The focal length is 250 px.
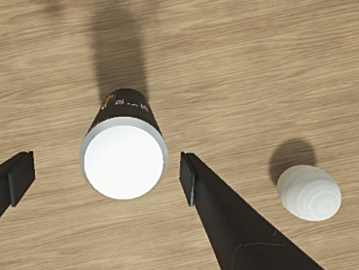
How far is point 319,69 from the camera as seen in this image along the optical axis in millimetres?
297

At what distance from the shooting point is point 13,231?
0.284 m

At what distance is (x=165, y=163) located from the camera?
0.149m

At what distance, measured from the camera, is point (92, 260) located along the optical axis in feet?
1.040

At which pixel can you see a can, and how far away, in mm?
(123, 148), 140 mm

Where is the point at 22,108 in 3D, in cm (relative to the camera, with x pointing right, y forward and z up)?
(-17.0, 24.2, 2.8)

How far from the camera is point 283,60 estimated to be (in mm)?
285

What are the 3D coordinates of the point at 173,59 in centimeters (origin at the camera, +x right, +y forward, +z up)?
(-0.9, 25.9, 8.2)

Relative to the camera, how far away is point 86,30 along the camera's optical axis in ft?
0.759

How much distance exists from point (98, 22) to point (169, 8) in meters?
0.073

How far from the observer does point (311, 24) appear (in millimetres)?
278

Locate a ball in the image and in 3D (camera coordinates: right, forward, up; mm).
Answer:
(309, 193), at (122, 281, -54)

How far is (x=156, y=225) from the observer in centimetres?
31.8
